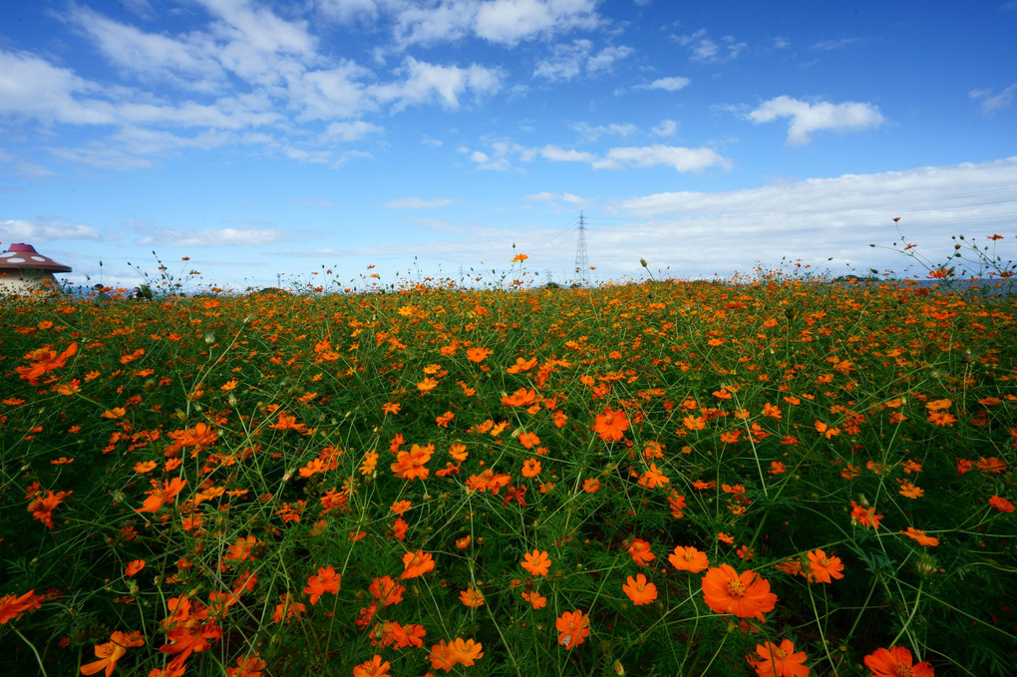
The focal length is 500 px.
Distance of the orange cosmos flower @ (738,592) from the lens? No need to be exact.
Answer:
0.39 meters
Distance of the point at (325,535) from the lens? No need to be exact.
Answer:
0.54 meters
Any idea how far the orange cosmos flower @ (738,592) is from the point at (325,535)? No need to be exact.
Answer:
0.40 meters
